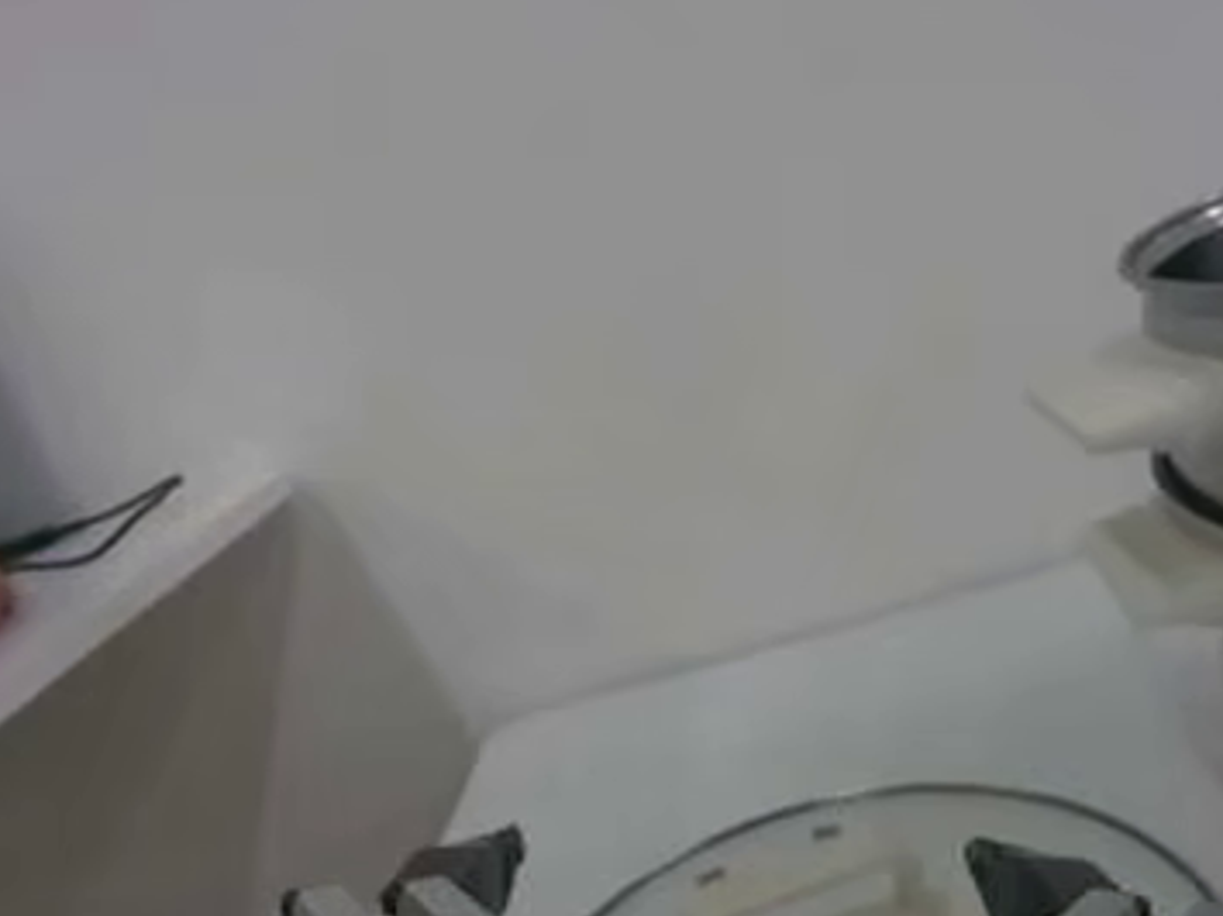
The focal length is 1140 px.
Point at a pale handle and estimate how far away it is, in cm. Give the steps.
Position in the image: (1176, 583)
Opposite edges: (1145, 625), (1201, 538)
Apparent size = √((1201 − 1145)² + (625 − 538)²) = 103 px
Real size ≈ 3.4 cm
Depth = focal length × real size ÷ apparent size = 1140 × 3.4 ÷ 103 = 37.6 cm
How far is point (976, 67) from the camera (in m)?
0.604
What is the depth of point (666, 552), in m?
0.717
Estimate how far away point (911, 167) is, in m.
0.628
